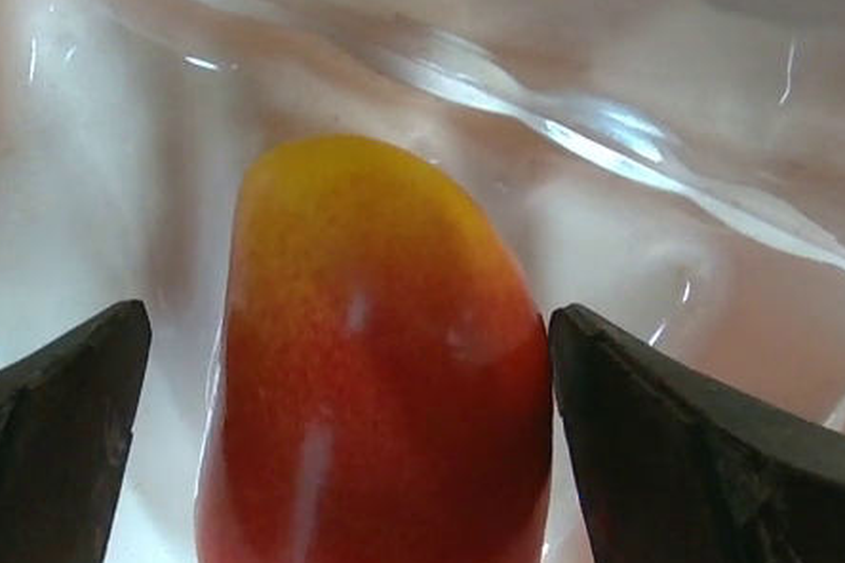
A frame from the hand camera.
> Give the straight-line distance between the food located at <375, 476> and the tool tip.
That's about 4.2 cm.
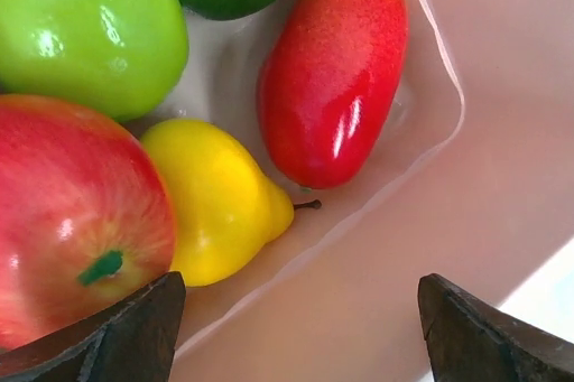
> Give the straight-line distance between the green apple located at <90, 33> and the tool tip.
That's about 10.0 cm.
